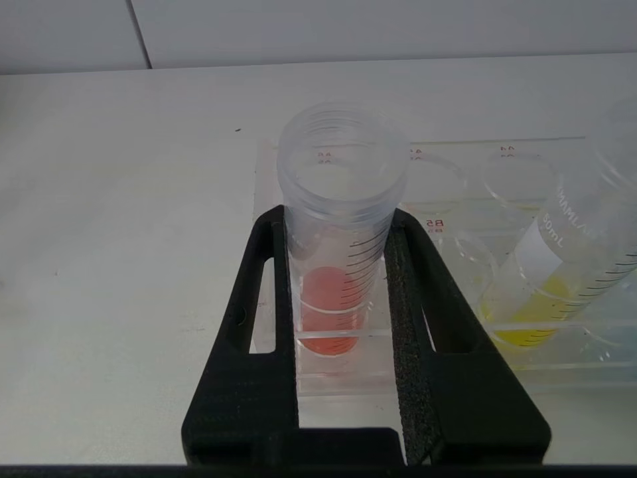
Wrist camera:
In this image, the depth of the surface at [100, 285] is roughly 222 mm.
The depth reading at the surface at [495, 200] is 257 mm.
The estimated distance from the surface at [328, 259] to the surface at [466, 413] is 58 mm.
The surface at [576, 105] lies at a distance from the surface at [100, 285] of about 339 mm.
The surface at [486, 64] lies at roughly 345 mm from the camera.
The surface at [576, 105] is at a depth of 315 mm.
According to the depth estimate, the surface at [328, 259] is 118 mm from the camera.
